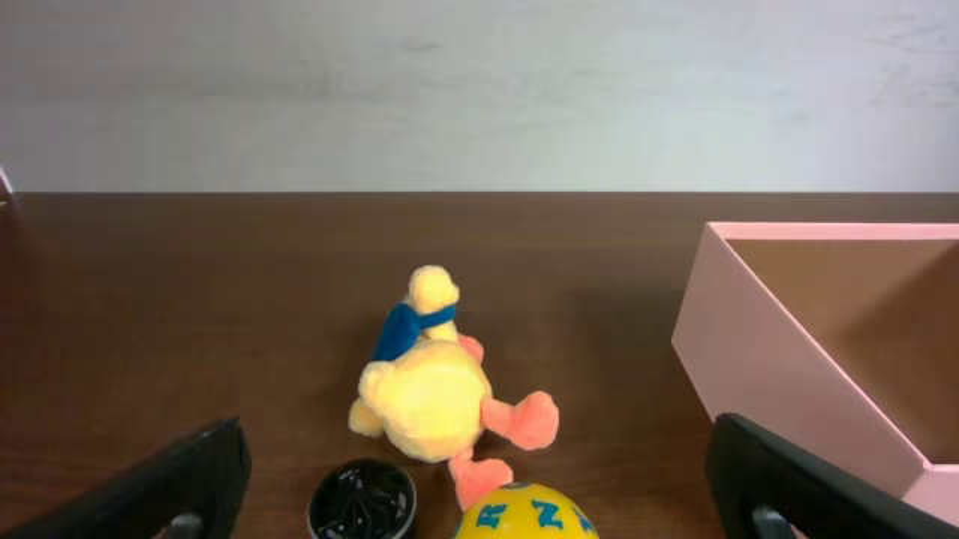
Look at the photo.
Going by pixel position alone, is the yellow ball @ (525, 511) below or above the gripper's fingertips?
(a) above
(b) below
b
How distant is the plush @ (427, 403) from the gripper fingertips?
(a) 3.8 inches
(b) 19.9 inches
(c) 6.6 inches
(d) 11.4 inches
c
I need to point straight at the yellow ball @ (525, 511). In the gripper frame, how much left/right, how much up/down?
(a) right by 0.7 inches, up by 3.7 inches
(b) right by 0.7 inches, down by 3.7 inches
b
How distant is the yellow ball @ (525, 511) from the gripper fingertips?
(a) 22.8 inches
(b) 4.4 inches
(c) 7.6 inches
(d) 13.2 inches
b
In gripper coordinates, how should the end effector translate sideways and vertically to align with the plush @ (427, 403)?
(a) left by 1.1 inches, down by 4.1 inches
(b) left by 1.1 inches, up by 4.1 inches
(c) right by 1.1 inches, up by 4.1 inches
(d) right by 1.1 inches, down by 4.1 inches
a
